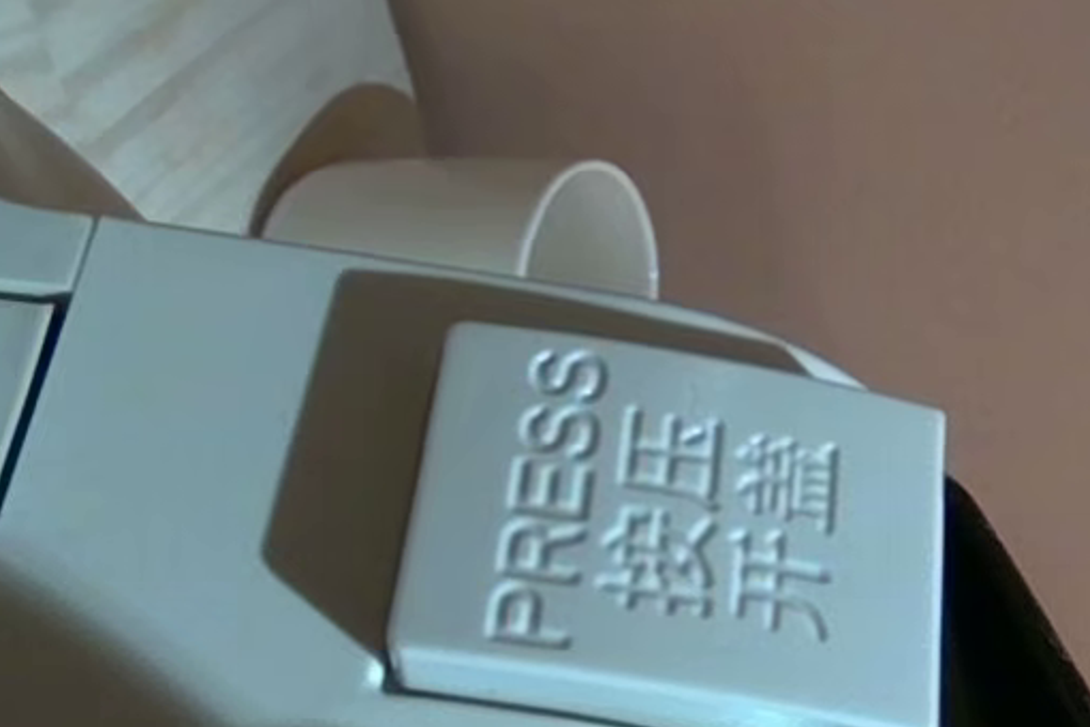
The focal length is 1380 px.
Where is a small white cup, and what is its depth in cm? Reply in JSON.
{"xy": [490, 217], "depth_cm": 35.9}
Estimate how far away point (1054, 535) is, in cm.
46.3
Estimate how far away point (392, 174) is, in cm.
38.8
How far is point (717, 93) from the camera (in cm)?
41.4
